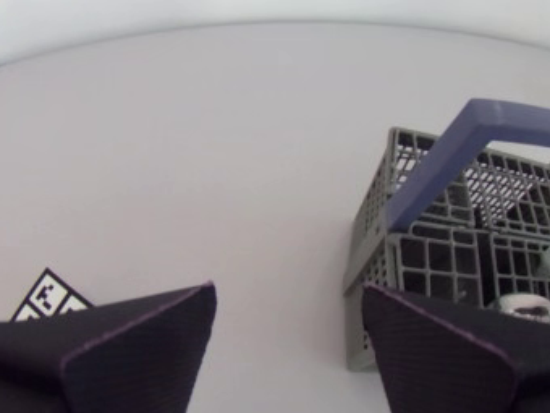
The actual distance between the basket seen at column 499, row 243 and the point at column 5, row 157 is close to 488 millimetres.
The camera sees the point at column 337, row 170 at a depth of 366 millimetres.
In camera coordinates, the basket seen at column 499, row 243 has a depth of 198 millimetres.
